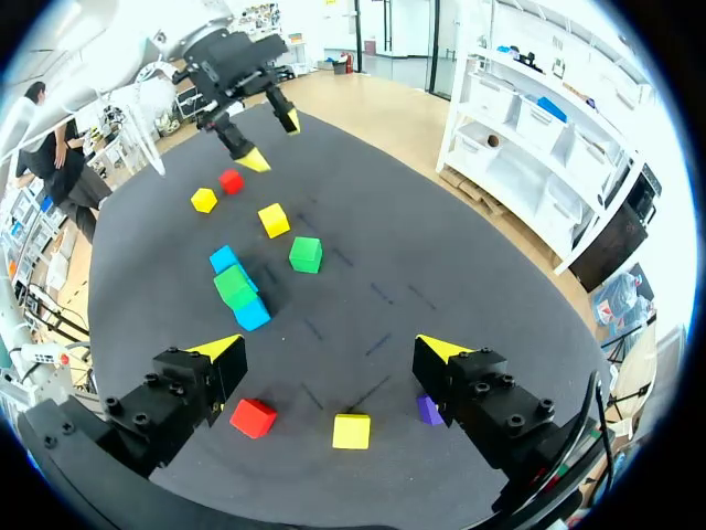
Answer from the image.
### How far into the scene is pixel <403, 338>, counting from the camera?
Approx. 23 cm.

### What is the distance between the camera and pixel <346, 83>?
Approx. 280 cm.

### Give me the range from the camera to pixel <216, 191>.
Approx. 38 cm.

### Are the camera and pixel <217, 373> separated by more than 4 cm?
Yes.

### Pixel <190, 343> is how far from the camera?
Approx. 23 cm.

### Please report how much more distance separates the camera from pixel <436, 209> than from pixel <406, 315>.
Approx. 8 cm.

